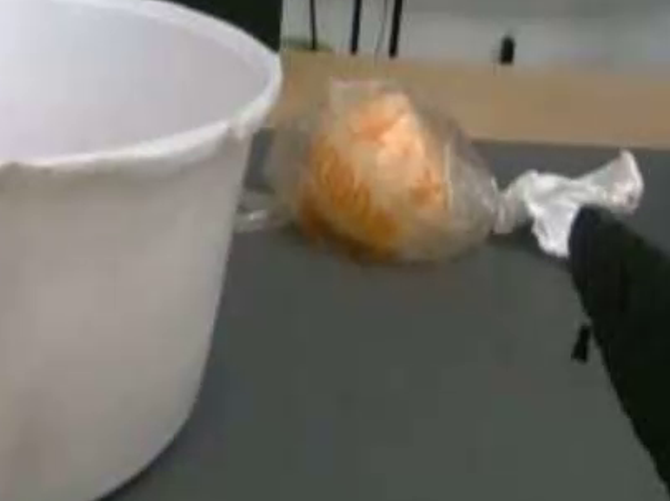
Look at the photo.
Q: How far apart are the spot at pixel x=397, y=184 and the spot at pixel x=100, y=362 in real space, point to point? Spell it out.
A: Eight inches
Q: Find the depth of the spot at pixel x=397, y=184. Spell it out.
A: Sixteen inches
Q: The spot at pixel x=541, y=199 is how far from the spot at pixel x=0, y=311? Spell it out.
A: Thirteen inches
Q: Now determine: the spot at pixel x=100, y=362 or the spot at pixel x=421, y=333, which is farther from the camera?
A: The spot at pixel x=421, y=333
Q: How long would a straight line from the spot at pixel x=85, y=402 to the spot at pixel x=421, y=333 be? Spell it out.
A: Seven inches
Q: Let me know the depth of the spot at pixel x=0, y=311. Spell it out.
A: Seven inches
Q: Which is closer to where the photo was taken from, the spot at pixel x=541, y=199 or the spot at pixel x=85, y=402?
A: The spot at pixel x=85, y=402
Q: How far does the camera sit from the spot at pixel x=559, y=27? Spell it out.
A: One hundred twenty-nine inches
